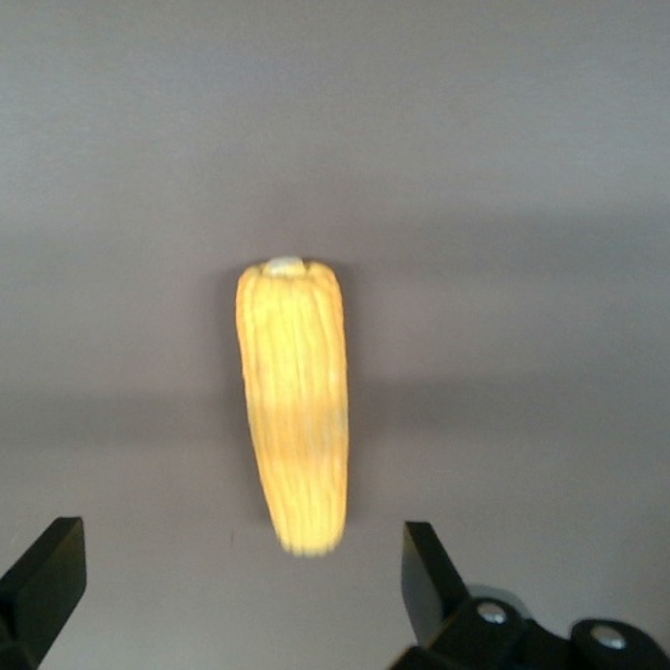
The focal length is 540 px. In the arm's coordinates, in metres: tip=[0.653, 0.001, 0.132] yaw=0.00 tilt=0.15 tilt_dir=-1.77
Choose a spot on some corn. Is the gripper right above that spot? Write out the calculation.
Corn: at (296, 397)
Spot straight below the gripper: (264, 413)
Gap right in the image: about 0.015 m
Gap up in the image: about 0.010 m
Image right, in the arm's axes = (cos(yaw), sin(yaw)) = (cos(0.00), sin(0.00)) = (1.000, 0.000)
Image up, in the arm's axes = (-sin(yaw), cos(yaw)) = (0.000, 1.000)
Move = gap right * image right + gap up * image up = 0.015 * (1.000, 0.000) + 0.010 * (0.000, 1.000) = (0.015, 0.010) m
Goal = tip + move = (0.653, 0.001) + (0.015, 0.010) = (0.668, 0.011) m
Length of the move = sqrt(0.015^2 + 0.010^2) = 0.018 m
Lined up (within 0.02 m)? 0.018 < 0.02, so yes
